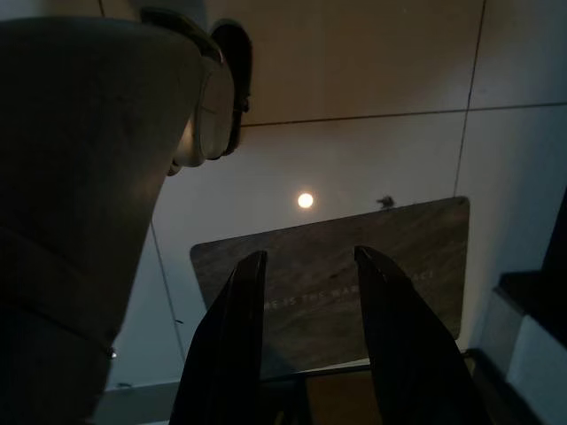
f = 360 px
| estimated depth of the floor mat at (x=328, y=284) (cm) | 75.6 |
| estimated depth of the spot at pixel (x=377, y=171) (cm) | 66.6 |
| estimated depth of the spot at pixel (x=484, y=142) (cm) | 66.1 |
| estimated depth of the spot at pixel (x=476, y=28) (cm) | 58.0 |
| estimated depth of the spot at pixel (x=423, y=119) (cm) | 63.4 |
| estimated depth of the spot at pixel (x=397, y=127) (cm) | 63.5 |
